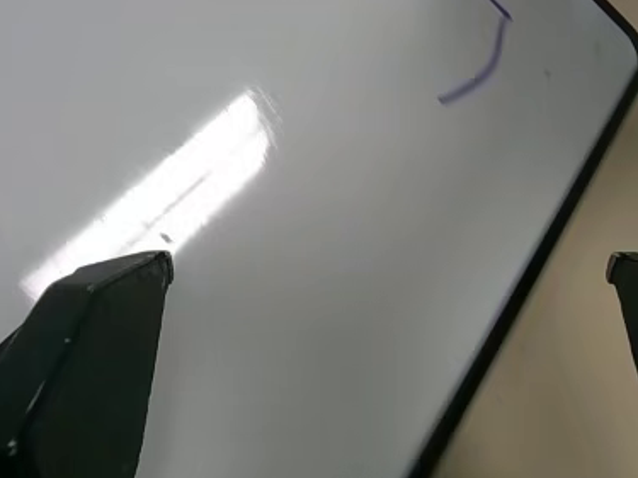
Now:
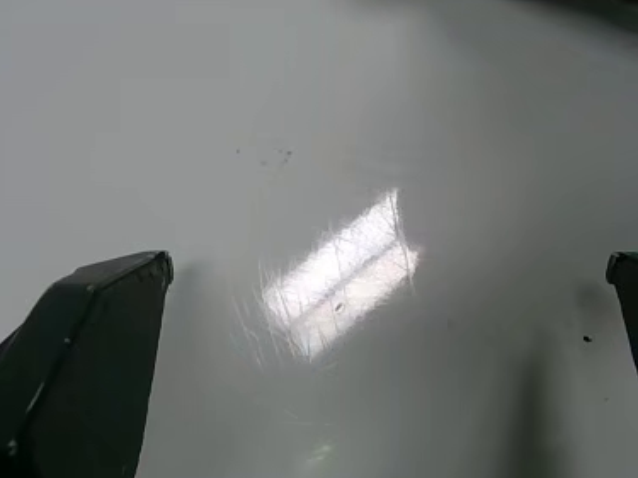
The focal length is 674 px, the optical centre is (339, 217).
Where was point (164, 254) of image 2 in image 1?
on the gripper
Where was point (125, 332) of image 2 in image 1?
on the gripper
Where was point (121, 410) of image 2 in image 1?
on the gripper
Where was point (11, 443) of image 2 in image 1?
on the gripper
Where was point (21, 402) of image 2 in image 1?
on the gripper
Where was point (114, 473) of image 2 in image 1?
on the gripper
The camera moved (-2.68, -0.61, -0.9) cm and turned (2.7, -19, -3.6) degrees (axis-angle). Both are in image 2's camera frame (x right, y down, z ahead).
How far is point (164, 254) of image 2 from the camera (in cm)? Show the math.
Match in image 1: it moves with the camera, so can't triangulate
Estimated depth ≈ 9.8 cm
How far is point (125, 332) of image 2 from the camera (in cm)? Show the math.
Match in image 1: it moves with the camera, so can't triangulate
Estimated depth ≈ 8.2 cm
